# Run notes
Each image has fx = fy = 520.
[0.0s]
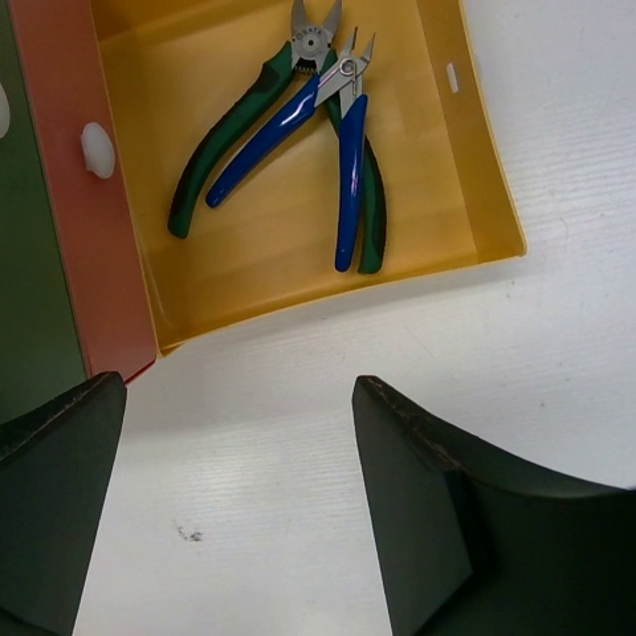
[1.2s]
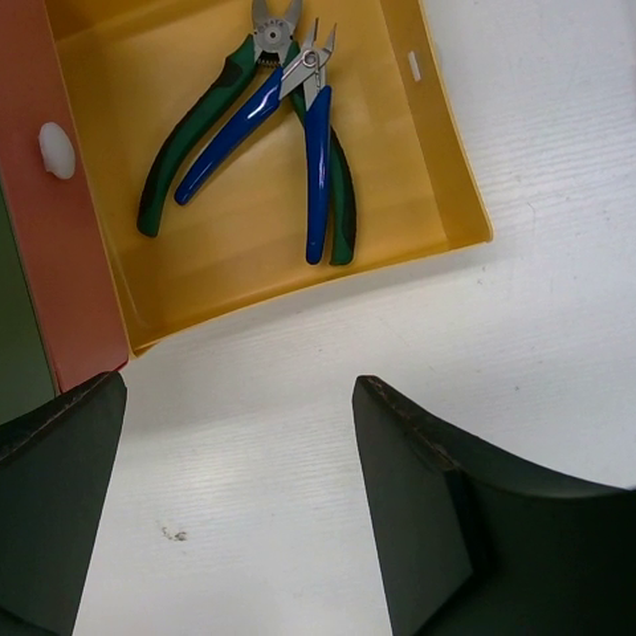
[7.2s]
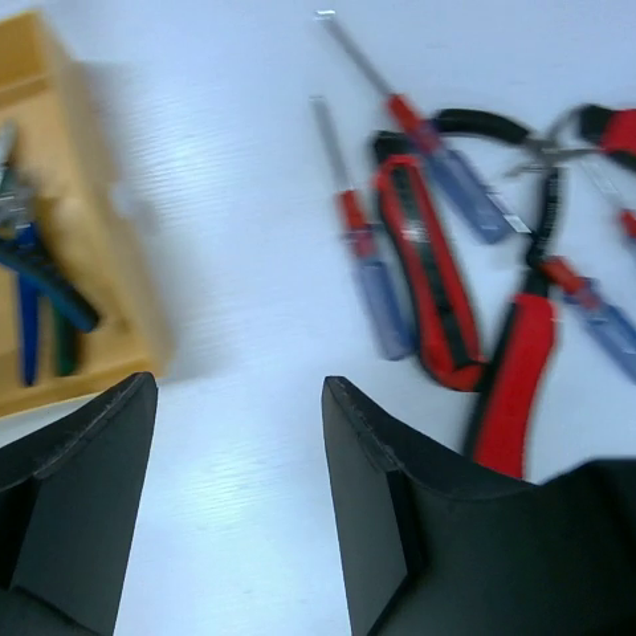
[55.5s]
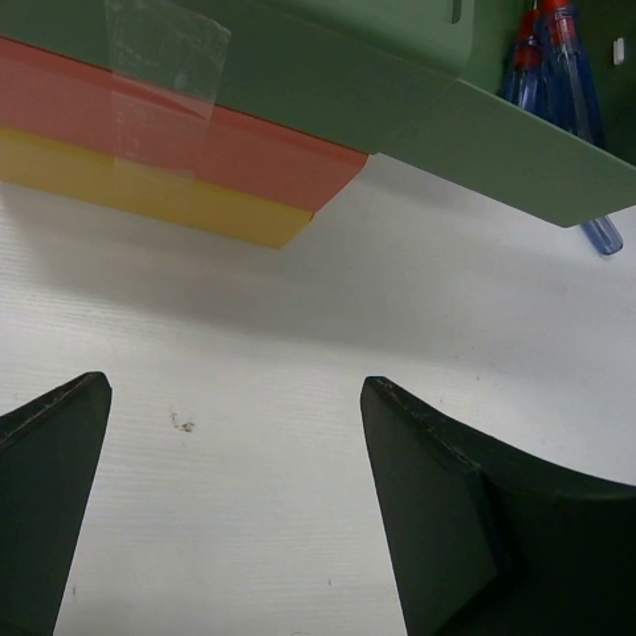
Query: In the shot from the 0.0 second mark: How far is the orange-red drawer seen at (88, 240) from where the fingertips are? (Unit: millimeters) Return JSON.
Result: {"result_mm": 88}
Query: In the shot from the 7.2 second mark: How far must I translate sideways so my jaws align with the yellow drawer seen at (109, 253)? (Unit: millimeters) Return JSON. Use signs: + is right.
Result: {"right_mm": -63}
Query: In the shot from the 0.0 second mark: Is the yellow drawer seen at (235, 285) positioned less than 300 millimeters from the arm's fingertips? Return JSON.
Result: {"result": true}
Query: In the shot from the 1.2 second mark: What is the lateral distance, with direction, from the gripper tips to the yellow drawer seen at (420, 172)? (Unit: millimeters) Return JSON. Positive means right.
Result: {"right_mm": 99}
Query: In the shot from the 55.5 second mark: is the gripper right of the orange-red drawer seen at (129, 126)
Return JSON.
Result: {"result": true}
